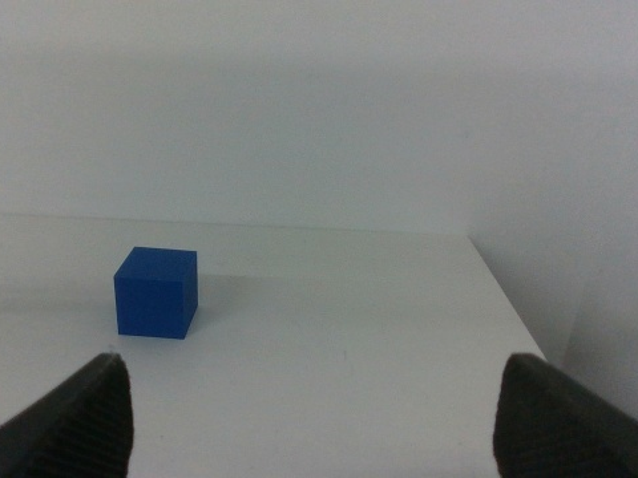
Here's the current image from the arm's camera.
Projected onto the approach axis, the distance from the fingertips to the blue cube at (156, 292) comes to 0.293 meters.
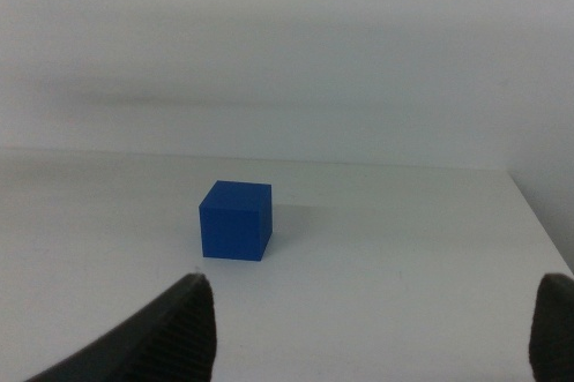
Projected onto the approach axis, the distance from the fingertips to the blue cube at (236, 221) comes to 0.294 meters.
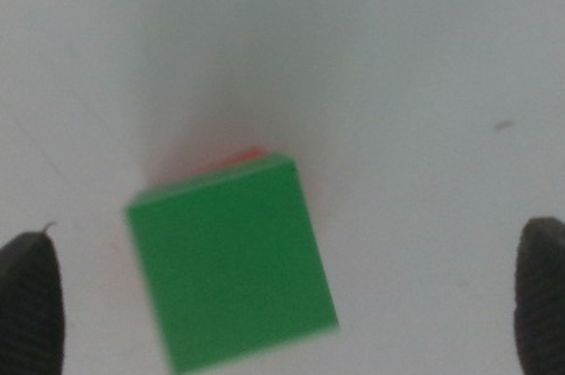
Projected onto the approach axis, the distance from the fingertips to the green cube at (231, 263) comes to 0.072 meters.
